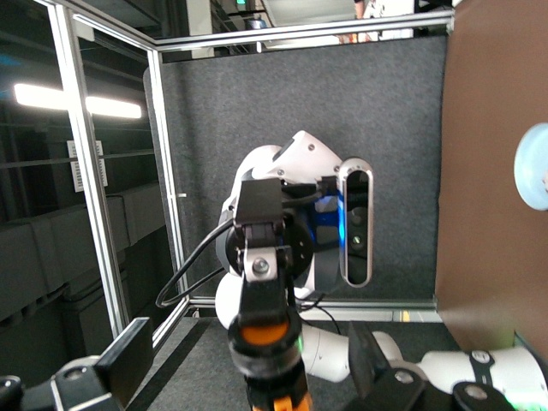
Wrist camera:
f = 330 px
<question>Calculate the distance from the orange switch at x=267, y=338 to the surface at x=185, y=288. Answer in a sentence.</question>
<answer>In the real scene, the orange switch at x=267, y=338 and the surface at x=185, y=288 are separated by 151.3 cm, point to point.</answer>
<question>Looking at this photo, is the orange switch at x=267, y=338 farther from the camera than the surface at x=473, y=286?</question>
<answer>no</answer>
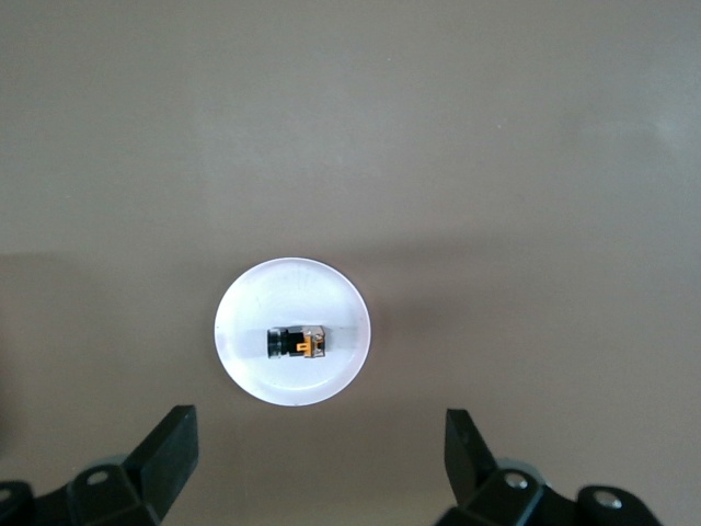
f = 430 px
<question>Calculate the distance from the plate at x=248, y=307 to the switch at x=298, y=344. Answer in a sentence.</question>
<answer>In the real scene, the plate at x=248, y=307 and the switch at x=298, y=344 are separated by 8.0 cm, point to point.</answer>
